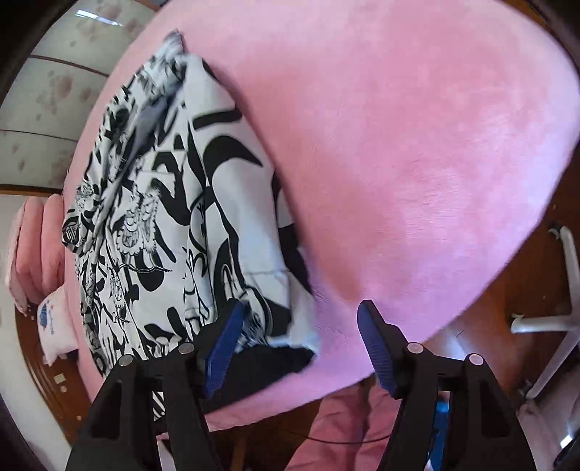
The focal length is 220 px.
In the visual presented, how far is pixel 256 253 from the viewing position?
0.367ft

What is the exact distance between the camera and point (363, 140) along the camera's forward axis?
0.400 feet

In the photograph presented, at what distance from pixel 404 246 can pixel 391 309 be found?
39mm

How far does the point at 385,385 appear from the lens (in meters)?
0.069

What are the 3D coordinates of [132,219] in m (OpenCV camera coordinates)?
(-0.194, -0.036, 0.209)

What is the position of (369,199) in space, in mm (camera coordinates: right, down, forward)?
(43, -30, 125)

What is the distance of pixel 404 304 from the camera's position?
123mm

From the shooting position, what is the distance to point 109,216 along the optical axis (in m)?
0.243

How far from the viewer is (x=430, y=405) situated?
4.4 centimetres

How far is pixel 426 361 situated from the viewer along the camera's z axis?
2.50 inches

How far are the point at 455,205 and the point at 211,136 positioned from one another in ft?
0.504

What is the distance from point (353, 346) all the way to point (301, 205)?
10.1 centimetres

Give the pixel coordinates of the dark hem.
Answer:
[268,358]

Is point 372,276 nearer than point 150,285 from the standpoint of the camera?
Yes

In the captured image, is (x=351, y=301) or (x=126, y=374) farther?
(x=351, y=301)

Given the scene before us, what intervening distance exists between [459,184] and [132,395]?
0.597 ft

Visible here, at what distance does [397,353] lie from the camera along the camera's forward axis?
0.072 meters

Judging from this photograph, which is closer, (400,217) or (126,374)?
(126,374)
